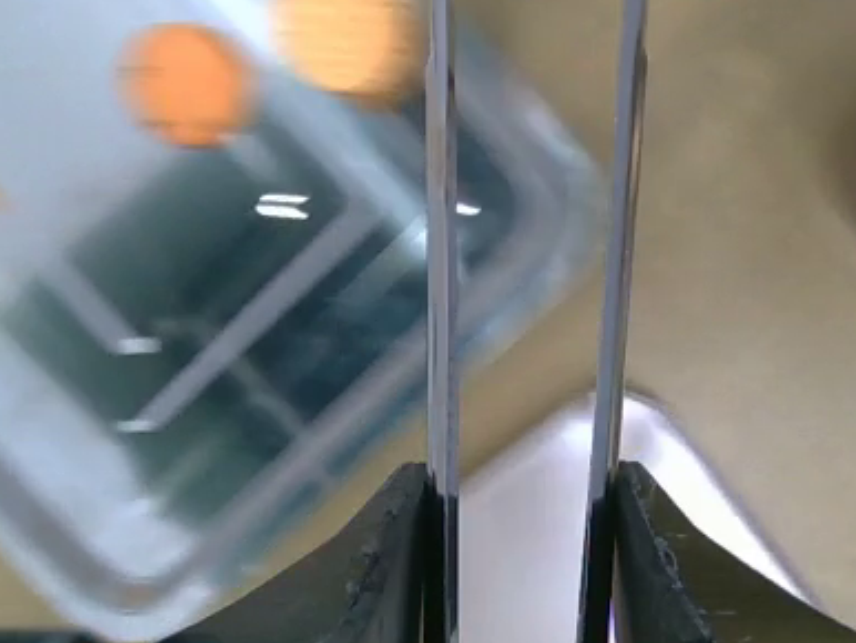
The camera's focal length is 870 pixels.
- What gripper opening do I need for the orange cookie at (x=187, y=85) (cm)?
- Just about 4.8 cm.
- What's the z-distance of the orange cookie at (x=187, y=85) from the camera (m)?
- Maybe 0.311 m.
